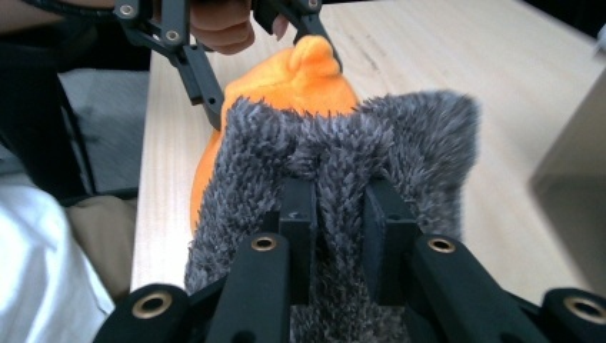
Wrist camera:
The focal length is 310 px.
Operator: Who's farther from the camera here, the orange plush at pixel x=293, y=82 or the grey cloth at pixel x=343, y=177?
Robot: the orange plush
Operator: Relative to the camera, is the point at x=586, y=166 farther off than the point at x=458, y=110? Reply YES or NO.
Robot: YES
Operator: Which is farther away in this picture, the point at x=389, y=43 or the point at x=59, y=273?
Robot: the point at x=389, y=43
